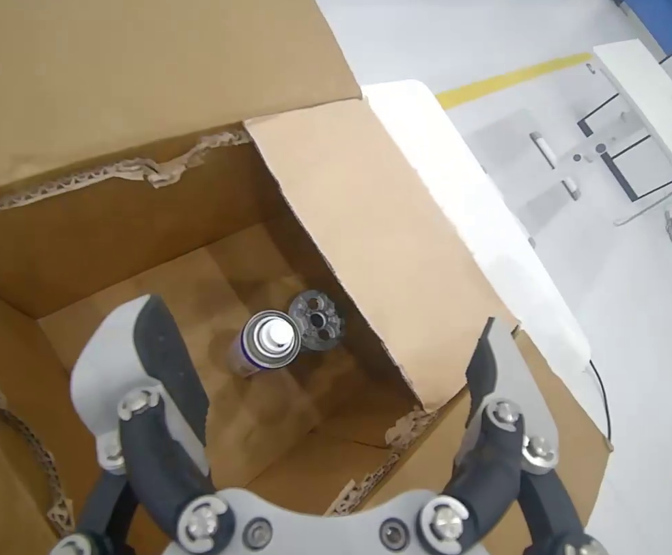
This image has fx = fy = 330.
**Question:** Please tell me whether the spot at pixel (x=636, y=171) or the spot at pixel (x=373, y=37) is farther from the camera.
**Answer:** the spot at pixel (x=636, y=171)

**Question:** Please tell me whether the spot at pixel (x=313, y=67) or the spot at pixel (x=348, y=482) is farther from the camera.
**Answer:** the spot at pixel (x=313, y=67)

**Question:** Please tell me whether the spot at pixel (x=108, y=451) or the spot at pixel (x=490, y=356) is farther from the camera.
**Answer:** the spot at pixel (x=490, y=356)

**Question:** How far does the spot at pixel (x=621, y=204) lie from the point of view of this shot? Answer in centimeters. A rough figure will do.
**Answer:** 224 centimeters

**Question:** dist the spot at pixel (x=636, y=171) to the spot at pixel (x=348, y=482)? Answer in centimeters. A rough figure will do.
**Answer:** 325 centimeters

